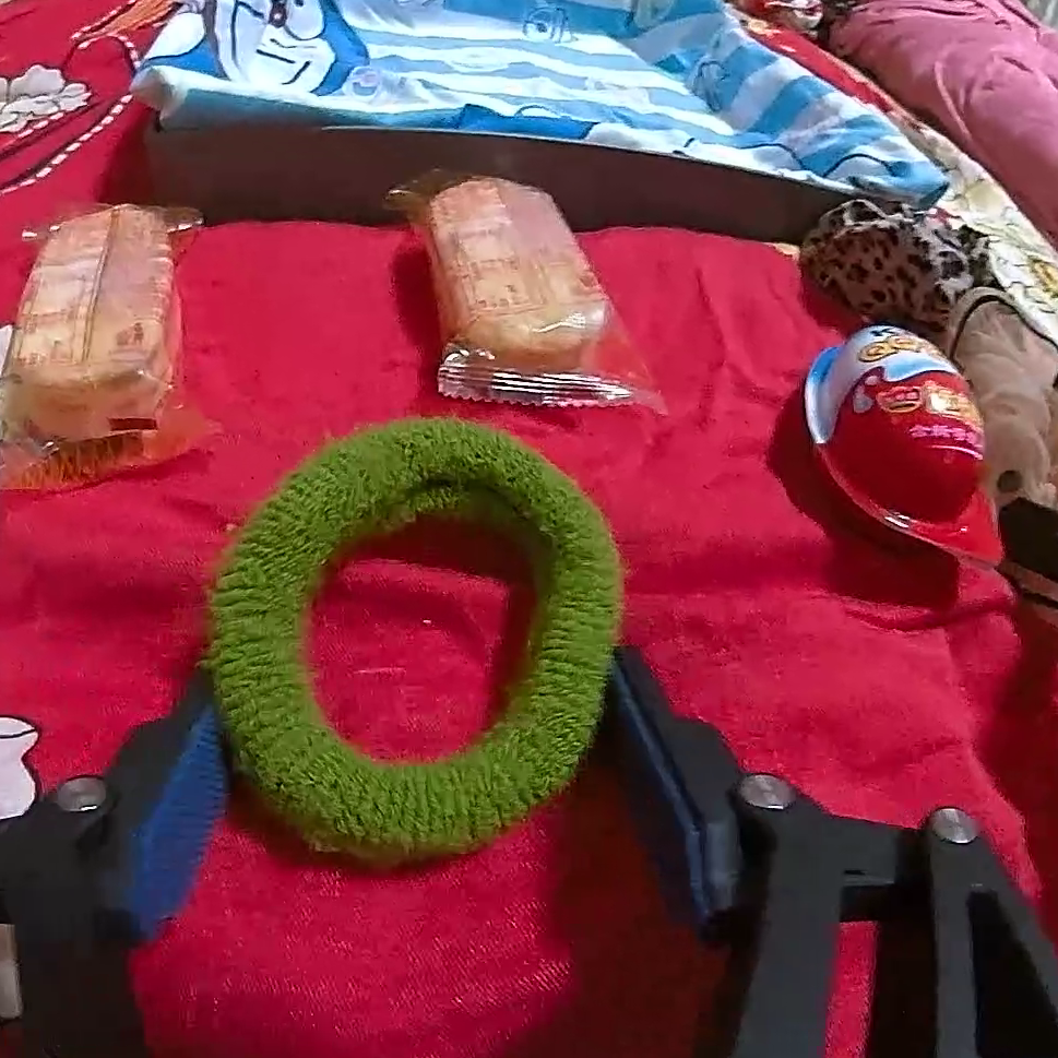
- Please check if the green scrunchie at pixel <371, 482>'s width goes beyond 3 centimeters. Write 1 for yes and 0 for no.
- 1
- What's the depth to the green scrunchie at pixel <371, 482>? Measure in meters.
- Roughly 0.118 meters.
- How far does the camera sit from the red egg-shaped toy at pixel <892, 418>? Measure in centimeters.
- It's 12.7 centimeters away.
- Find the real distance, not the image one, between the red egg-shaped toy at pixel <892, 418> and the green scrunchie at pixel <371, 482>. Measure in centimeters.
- Just about 11.6 centimeters.
